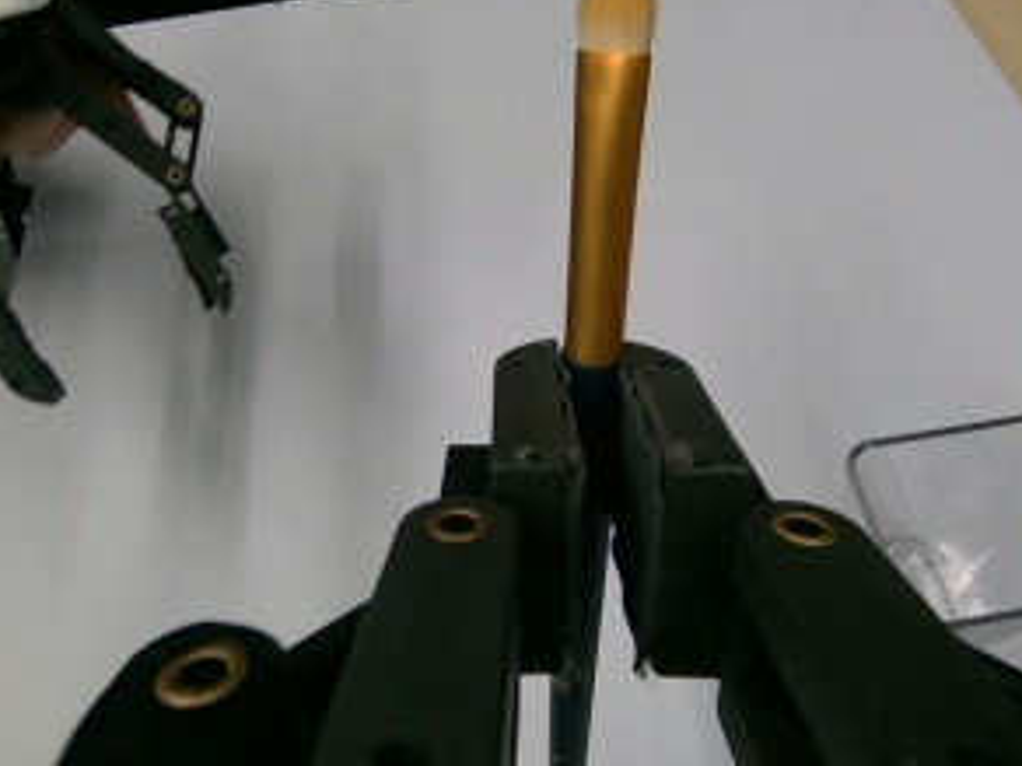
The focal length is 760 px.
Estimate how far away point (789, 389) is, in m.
0.304
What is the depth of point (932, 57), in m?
0.392
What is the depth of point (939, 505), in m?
0.225
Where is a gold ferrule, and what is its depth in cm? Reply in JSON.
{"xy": [610, 75], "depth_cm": 8.0}
